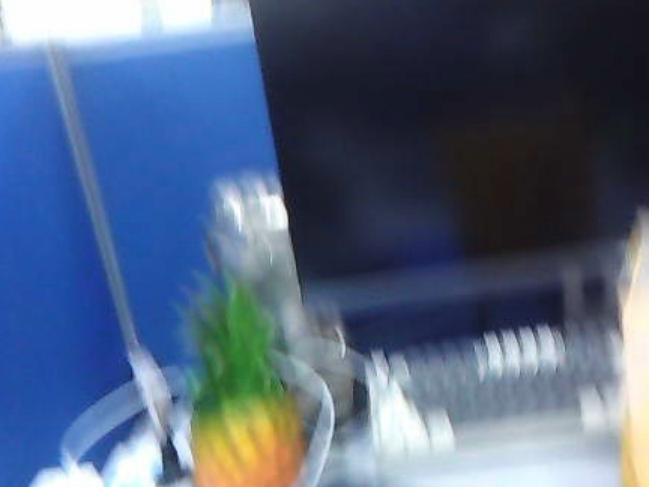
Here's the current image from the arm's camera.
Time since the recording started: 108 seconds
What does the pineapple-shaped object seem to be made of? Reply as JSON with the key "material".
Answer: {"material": "plastic"}
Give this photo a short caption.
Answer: Blurry desk with a dark screen
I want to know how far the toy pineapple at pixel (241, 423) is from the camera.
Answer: 573 mm
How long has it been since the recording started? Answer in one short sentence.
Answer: It has been 108 seconds since the recording started.
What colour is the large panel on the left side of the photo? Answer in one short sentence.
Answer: The large panel on the left is blue.
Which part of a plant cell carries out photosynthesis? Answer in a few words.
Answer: The chloroplast
